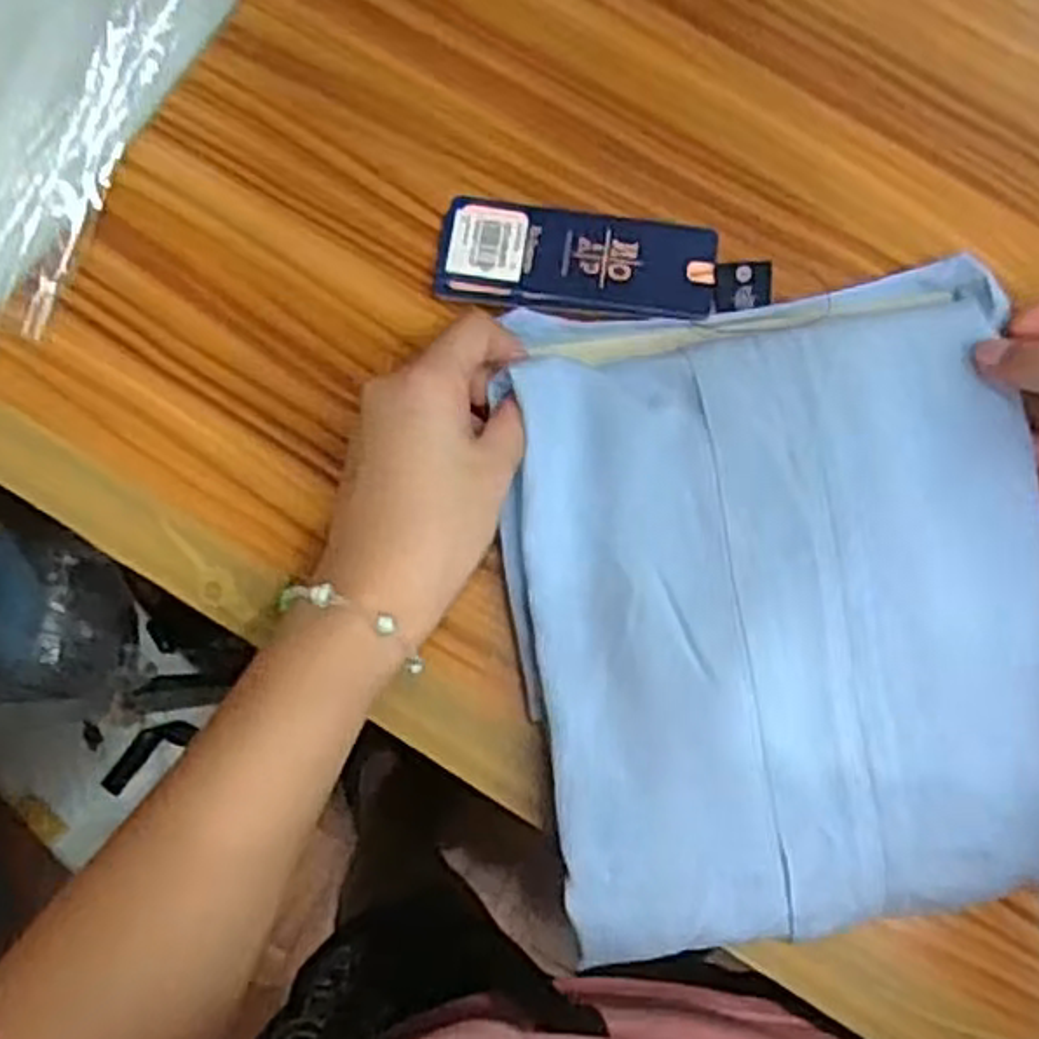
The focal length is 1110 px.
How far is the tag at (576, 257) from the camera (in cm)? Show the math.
Opposite edges: (437, 244), (714, 280)
True span ~ 12.2 cm
Apparent span = sqrt((714 - 437)**2 + (280 - 244)**2) = 279 px
Depth = focal length * true span / apparent span = 1110 * 12.2 / 279 = 48.5 cm
